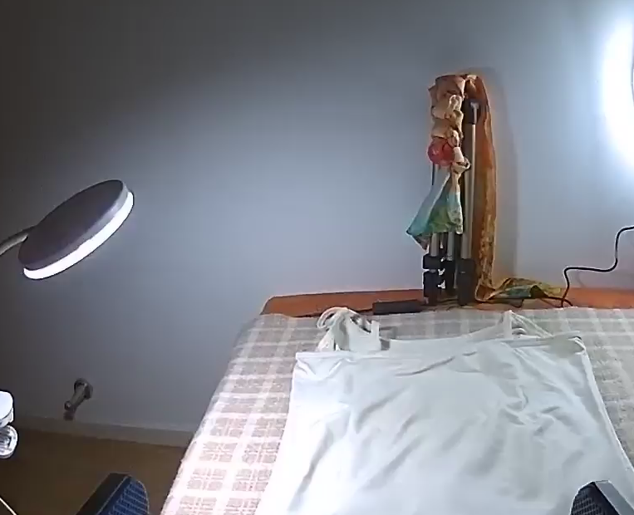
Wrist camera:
Which of these two is further from the camera: point (186,40), point (60,252)?
=> point (186,40)
Depth order question: does point (425,334) come after point (66,148) going away from the camera?
=> No
Find which of point (109,219) and point (346,248) lies farther from the camera.
=> point (346,248)
i need the depth for point (37,512)
[millimetres]
=> 853
how far is point (109,219) from point (37,512) in real life
[millimetres]
=> 870
